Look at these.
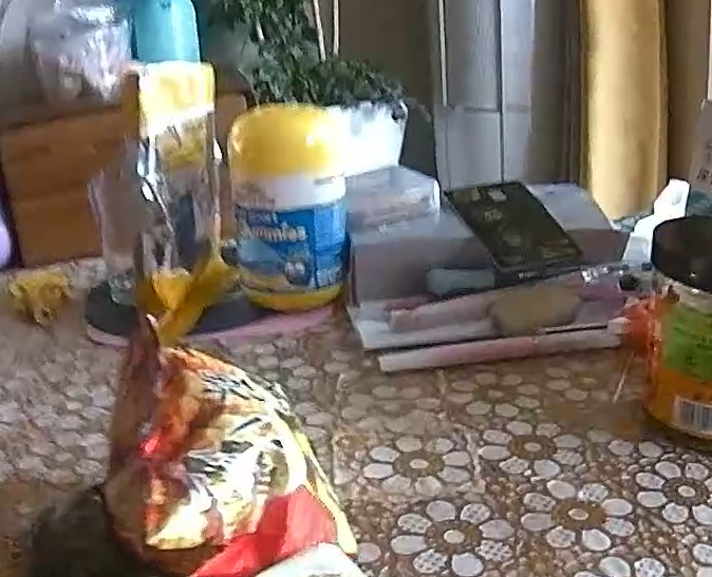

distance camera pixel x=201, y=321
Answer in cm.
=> Somewhere near 42.9cm.
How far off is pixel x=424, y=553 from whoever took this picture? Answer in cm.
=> Roughly 25.3cm from the viewpoint.
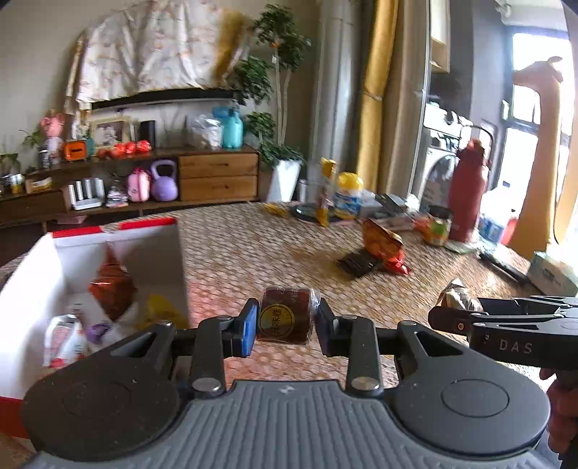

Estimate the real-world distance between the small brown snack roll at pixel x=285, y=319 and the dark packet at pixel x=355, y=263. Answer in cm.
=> Straight line: 32.0cm.
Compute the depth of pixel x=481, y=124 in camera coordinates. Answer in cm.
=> About 177.5cm from the camera.
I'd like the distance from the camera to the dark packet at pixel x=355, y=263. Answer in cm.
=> 43.9cm or so.
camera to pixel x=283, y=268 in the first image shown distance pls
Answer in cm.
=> It's about 41.6cm away.
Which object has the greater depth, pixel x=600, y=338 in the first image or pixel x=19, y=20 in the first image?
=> Farther: pixel x=19, y=20 in the first image
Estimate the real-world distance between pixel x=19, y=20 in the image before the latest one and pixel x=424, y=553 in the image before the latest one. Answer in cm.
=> ~177.2cm
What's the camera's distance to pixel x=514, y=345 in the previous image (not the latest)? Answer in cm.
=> Pixel x=514, y=345 in the previous image (not the latest) sits about 37.6cm away.
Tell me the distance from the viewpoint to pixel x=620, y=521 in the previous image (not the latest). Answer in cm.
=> Roughly 26.2cm.
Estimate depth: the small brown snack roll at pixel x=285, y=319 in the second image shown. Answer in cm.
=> 14.0cm.
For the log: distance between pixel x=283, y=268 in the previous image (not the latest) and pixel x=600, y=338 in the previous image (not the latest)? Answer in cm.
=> About 16.6cm, straight-line.
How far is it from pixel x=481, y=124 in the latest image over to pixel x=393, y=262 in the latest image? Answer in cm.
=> They're about 228.3cm apart.
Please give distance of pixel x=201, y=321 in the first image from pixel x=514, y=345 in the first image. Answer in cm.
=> I'd say 17.0cm.
